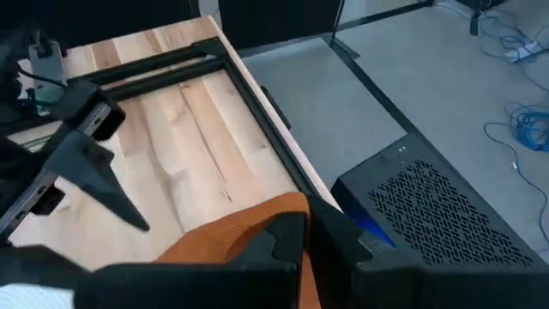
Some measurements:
Query: How far away does the spot at pixel (366, 33) sit from the point where this was shot? [m] Just the number.
Result: 1.897
Query: From where this photo was taken, how far away is the spot at pixel (501, 15)? [m] Just the number.
Result: 2.117
Query: I'd like to know the distance between the spot at pixel (160, 232) and the spot at pixel (233, 283). [m] Just the number.
Result: 0.406
Query: So how far away from us is the spot at pixel (233, 283) in this picture? [m] Just the number.
Result: 0.035
